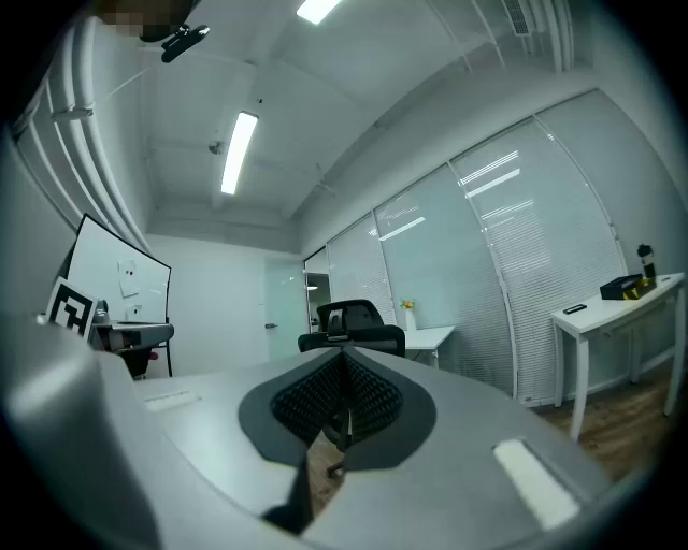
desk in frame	YES
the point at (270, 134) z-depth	1.70 metres
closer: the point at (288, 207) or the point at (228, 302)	The point at (228, 302)
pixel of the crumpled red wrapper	Crumpled red wrapper not found
